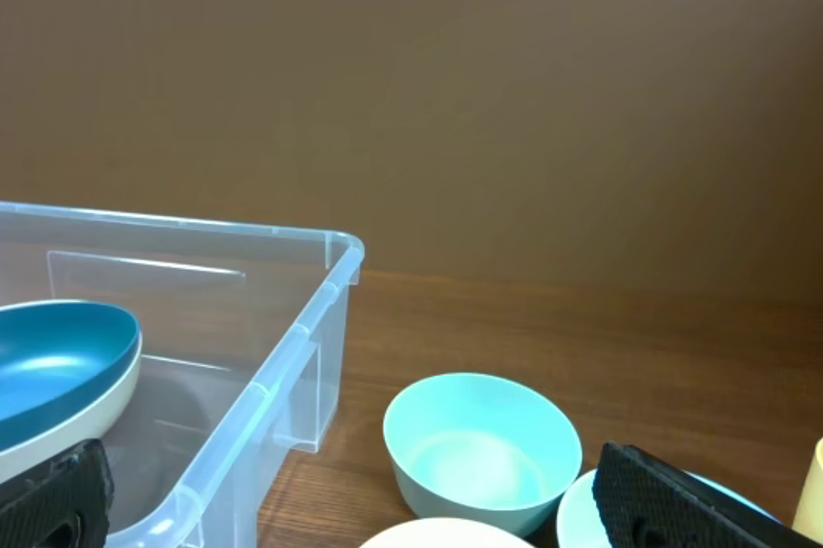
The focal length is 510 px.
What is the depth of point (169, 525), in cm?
15.1
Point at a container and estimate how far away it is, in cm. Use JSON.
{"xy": [233, 288], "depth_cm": 40.6}
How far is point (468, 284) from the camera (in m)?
0.61
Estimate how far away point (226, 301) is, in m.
0.41
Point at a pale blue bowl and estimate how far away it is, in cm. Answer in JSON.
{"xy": [481, 437], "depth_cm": 36.3}
